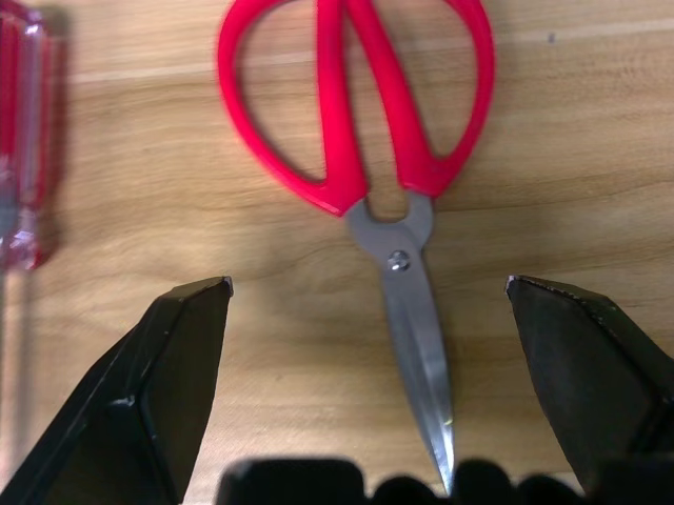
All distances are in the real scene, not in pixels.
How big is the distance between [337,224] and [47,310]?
0.097m

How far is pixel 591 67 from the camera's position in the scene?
0.444 ft

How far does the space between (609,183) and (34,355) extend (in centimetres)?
19.0

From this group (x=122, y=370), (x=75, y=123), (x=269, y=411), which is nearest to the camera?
(x=122, y=370)

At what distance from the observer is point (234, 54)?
0.141 m

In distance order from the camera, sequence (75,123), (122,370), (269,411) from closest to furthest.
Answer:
1. (122,370)
2. (269,411)
3. (75,123)

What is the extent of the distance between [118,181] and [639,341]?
0.147 metres

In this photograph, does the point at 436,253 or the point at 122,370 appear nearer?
the point at 122,370

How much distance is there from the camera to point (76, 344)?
13.1 cm

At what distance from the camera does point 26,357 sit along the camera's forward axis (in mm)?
131

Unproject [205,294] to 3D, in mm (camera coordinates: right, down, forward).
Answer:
(-27, 8, 87)

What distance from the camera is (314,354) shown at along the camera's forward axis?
12.5 cm

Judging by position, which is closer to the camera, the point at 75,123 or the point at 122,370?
the point at 122,370

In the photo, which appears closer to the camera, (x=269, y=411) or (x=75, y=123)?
(x=269, y=411)

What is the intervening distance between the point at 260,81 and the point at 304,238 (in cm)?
5.7

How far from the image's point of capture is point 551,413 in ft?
0.277

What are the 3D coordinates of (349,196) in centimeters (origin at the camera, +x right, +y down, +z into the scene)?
(0.4, -1.9, 12.9)

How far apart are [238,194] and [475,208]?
7.6cm

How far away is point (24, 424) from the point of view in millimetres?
129

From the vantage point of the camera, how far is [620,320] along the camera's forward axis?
7.2cm

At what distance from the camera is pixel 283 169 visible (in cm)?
13.2

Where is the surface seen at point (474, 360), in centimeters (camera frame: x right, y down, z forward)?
(4.1, 3.0, 12.1)
